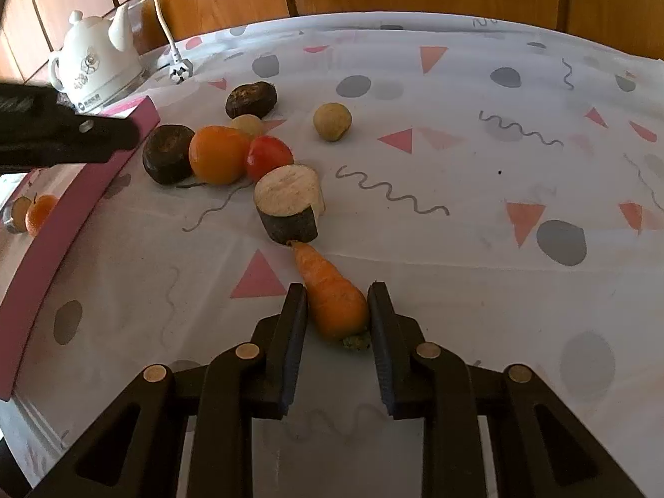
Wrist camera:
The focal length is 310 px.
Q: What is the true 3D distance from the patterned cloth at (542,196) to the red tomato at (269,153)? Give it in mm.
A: Roughly 155 millimetres.
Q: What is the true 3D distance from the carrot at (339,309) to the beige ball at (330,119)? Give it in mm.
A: Roughly 129 millimetres.
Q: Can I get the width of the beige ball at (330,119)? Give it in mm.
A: Roughly 25 millimetres.
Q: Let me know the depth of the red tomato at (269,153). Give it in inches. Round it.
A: Roughly 7 inches.
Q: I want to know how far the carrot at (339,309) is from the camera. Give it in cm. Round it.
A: Roughly 11 centimetres.
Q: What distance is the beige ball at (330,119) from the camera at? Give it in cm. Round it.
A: Roughly 19 centimetres.
